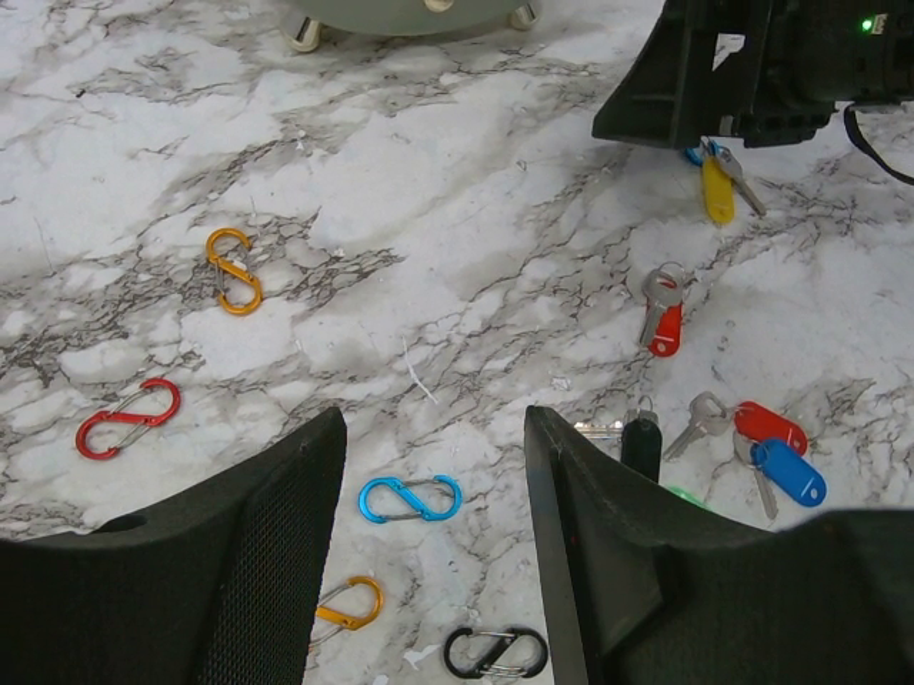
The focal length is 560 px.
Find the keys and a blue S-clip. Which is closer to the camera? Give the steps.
Keys: pixel (769, 425), depth ≈ 32.8 cm
Blue S-clip: pixel (410, 498), depth ≈ 28.3 cm
Compare the depths: 28.3 < 32.8
Closer to the camera: blue S-clip
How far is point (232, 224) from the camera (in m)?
0.317
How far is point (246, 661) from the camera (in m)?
0.078
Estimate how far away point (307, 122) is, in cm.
34.5
